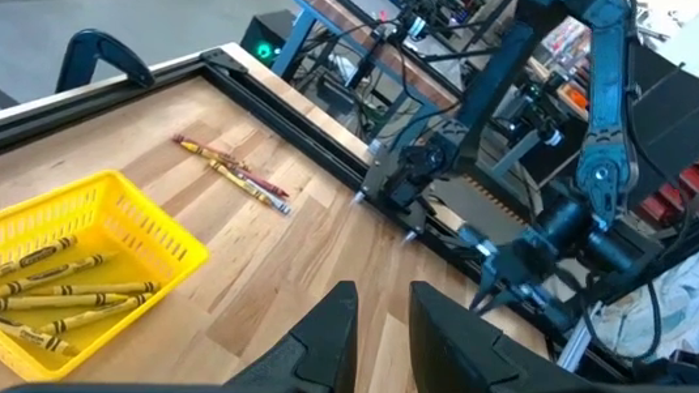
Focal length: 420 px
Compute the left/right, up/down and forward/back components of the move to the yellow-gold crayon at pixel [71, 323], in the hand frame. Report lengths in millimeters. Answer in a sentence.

The gripper-frame move from the fingertips to the yellow-gold crayon at pixel [71, 323] is 211 mm to the left, 112 mm down and 165 mm forward.

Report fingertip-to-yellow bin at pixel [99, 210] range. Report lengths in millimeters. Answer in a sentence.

The distance from the fingertips to the yellow bin is 342 mm.

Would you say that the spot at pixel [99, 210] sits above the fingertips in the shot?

Yes.

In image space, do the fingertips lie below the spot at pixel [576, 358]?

No.

